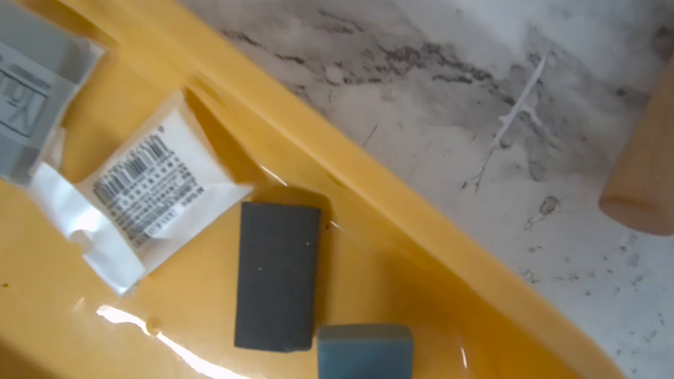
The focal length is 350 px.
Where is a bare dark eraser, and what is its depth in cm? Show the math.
Pixel: (281, 229)
Edge pixels: (271, 350), (281, 204)
Apparent size = sqrt((281 - 271)^2 + (350 - 204)^2) = 146 px
Physical size ≈ 4.4 cm
Distance = focal length * physical size / apparent size = 350 * 4.4 / 146 = 10.5 cm
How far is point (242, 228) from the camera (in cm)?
10.9
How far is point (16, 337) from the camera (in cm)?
12.0
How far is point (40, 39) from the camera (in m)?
0.101
